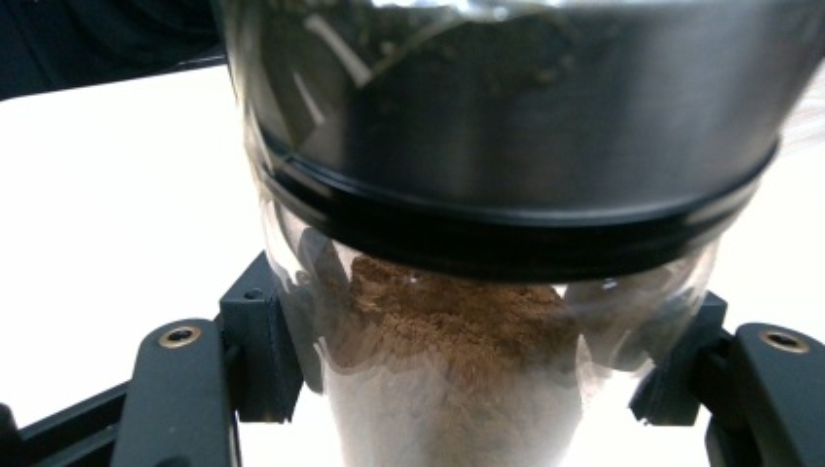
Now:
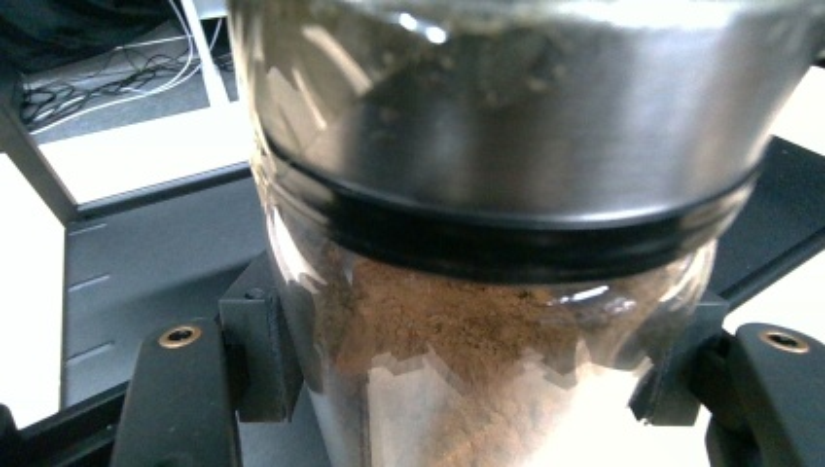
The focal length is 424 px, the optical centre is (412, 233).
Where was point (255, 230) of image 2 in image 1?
hidden
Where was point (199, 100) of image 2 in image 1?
hidden
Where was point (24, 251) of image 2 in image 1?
[209, 96]
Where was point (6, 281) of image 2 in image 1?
[206, 103]
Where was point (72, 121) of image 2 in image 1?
hidden
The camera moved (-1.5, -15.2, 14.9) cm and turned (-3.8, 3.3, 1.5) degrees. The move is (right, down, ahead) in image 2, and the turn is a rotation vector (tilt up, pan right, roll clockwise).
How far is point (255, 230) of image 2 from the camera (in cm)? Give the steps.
In image 1: hidden, so can't triangulate
Estimated depth ≈ 20.9 cm
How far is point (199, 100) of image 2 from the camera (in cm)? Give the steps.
In image 1: hidden, so can't triangulate
Estimated depth ≈ 163.1 cm
